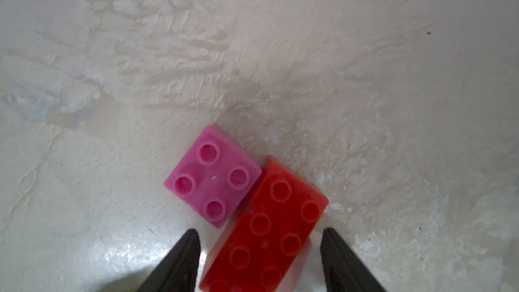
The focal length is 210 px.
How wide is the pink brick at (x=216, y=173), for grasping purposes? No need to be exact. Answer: Approx. 3 cm.
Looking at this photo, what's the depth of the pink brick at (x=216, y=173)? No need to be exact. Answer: Approx. 10 cm.
